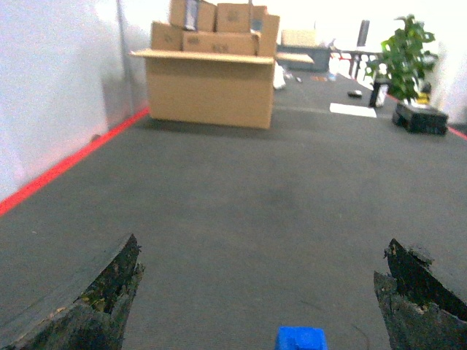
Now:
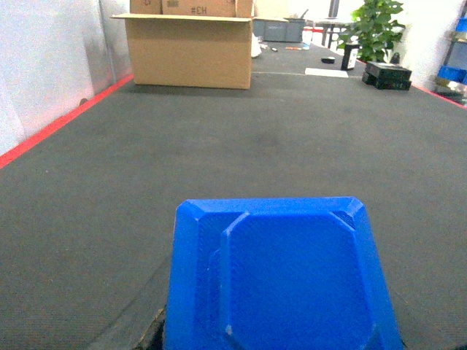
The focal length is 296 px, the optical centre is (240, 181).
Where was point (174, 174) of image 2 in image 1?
[171, 245]
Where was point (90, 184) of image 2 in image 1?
[75, 253]
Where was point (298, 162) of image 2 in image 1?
[315, 234]
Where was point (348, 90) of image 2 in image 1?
[376, 134]
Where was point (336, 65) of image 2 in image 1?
[363, 101]
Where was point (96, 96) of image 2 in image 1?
[109, 132]
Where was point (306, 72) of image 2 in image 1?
[331, 109]
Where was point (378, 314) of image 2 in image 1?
out of view
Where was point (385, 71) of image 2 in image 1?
[418, 116]
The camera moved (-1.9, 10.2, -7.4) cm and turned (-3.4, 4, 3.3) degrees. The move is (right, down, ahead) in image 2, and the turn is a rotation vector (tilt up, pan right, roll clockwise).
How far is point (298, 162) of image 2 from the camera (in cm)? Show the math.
Same point in image 1: (315, 234)
Lens distortion: small
Without the rotation = (315, 234) rotated by (3.4, -4, -3.3) degrees = (295, 212)
Disparity in y = 212 − 162 = 50 px
Pixels from centre = 212 − 181 = 31 px
Depth = (focal length × move down − pixels from centre × move ahead) / disparity = (296 × 10.2 − 31 × (-7.4)) / 50 = (3019.2 − (-229.4)) / 50 = 3248.6 / 50 = 65.0 cm
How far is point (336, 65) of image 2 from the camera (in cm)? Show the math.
Same point in image 1: (363, 101)
Lens distortion: small
Without the rotation = (363, 101) rotated by (3.4, -4, -3.3) degrees = (336, 78)
Disparity in y = 78 − 65 = 13 px
Pixels from centre = 78 − 181 = -103 px
Depth = (focal length × move down − pixels from centre × move ahead) / disparity = (296 × 10.2 − (-103) × (-7.4)) / 13 = (3019.2 − 762.2) / 13 = 2257 / 13 = 173.6 cm
